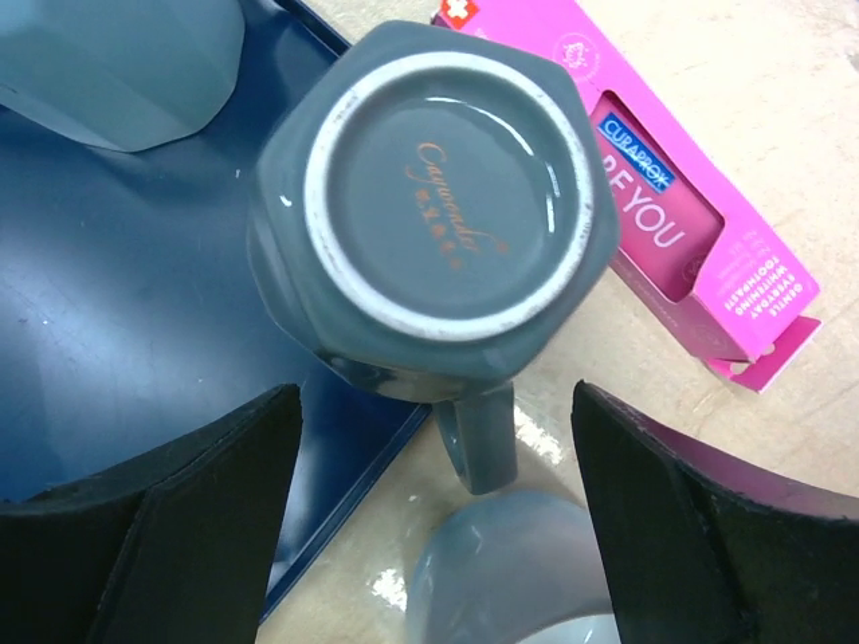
Q: Which direction, right or left, would a robot push the dark grey mug to get it to the blue tray @ (x=138, y=334)?
A: left
Q: Looking at the frame, which way is the blue tray @ (x=138, y=334) from the dark grey mug, up or down?
A: down
Q: Which direction in the image, down or up, should the dark grey mug be moved toward the handle?
A: down
Q: would the blue tray @ (x=138, y=334) travel farther from the camera or closer to it on its way to the dark grey mug?
A: closer
